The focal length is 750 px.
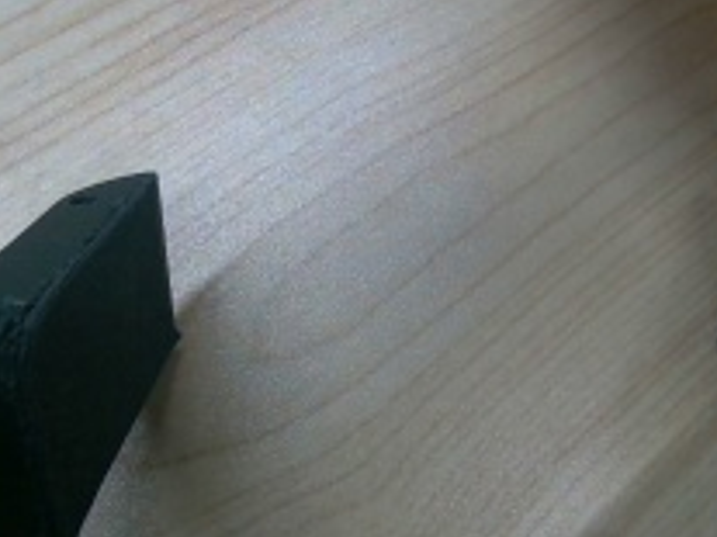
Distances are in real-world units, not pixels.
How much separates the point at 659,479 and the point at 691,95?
2.34 inches

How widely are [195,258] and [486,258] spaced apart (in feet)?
0.135

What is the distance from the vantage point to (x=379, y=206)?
0.359 feet

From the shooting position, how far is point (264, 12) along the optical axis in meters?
0.124

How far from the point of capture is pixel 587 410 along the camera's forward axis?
0.097 m

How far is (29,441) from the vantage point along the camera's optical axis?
0.064 meters

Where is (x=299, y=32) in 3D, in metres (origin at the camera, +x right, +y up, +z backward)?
(-0.010, 0.039, -0.122)

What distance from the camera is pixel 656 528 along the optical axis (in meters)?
0.092

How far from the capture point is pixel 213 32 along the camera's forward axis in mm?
123

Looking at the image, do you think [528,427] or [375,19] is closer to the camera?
[528,427]

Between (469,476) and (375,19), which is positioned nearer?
(469,476)

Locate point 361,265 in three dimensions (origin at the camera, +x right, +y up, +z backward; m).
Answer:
(0.001, 0.001, -0.106)

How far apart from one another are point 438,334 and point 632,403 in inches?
1.05

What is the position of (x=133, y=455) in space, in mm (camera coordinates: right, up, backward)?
(-28, -23, -98)

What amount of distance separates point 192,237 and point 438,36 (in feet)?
0.168

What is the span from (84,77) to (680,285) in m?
0.096

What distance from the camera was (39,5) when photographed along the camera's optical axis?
127mm

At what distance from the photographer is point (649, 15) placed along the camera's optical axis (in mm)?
121

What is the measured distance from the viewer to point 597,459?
95 millimetres

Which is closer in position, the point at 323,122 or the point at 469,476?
the point at 469,476

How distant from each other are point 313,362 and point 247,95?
0.045m
